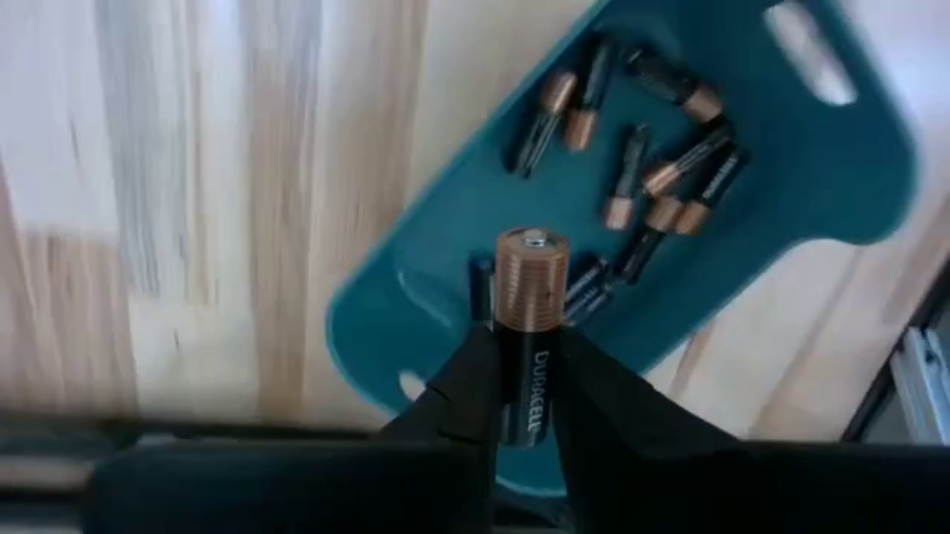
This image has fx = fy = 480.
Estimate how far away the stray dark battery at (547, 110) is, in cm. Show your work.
Real size ~ 5.0 cm
Edges: (519, 174), (565, 72)
Size in the image = sqrt((565 - 519)**2 + (174 - 72)**2) = 112 px
Depth = focal length * real size / size in the image = 480 * 5.0 / 112 = 21.4 cm
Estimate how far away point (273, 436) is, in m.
0.284
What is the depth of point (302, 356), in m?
0.266
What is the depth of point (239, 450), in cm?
3.7
